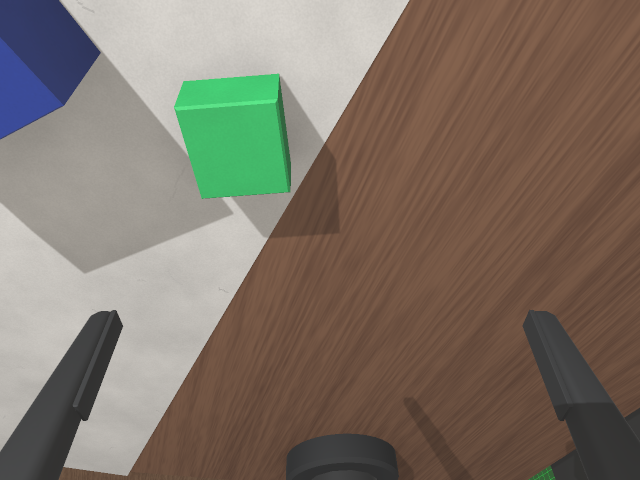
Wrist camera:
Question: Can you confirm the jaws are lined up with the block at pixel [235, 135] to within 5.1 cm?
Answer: Yes.

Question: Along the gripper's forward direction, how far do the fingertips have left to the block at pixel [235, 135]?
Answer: 7.5 cm.

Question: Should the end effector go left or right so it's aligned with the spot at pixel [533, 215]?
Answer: Right.

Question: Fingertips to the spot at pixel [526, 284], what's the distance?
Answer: 18.0 cm.

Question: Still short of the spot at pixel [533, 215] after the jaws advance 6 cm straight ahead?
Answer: Yes.

